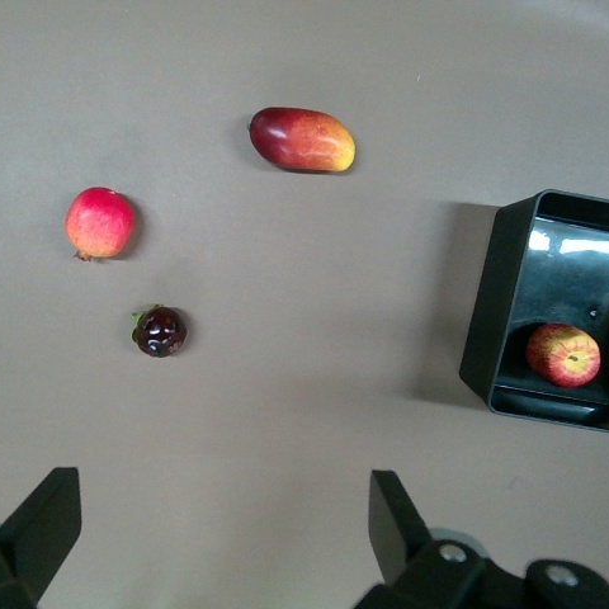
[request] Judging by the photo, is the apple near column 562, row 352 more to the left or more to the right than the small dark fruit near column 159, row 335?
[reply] right
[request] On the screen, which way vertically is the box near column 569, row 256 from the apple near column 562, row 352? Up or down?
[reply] up
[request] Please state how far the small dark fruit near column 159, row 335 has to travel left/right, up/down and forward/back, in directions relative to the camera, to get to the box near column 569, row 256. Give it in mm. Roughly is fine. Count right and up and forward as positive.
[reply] [502, 96, 34]
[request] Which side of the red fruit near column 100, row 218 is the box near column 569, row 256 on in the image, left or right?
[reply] right
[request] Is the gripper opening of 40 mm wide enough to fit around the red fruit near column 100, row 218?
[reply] no
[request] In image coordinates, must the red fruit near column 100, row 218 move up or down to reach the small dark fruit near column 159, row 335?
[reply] down
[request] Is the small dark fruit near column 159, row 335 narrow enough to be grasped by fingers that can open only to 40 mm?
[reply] no
